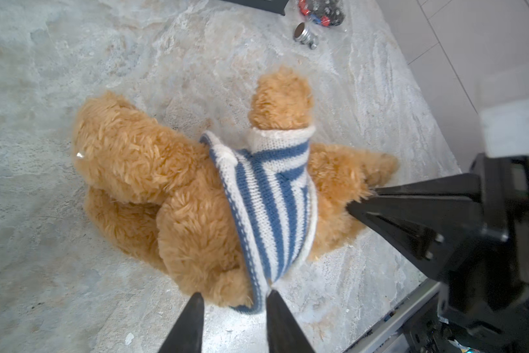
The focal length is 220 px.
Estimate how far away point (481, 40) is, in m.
0.468
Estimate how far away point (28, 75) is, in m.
0.236
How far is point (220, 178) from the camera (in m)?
0.137
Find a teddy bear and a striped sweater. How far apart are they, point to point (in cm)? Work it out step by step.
Teddy bear: pixel (224, 216), depth ≈ 13.1 cm
Striped sweater: pixel (270, 190), depth ≈ 13.9 cm
Gap in the image plane ≈ 3.2 cm
Depth gap = 13.9 - 13.1 = 0.8 cm
Total distance = √(gap in the image plane² + depth gap²) = √(3.2² + 0.8²) = 3.3 cm
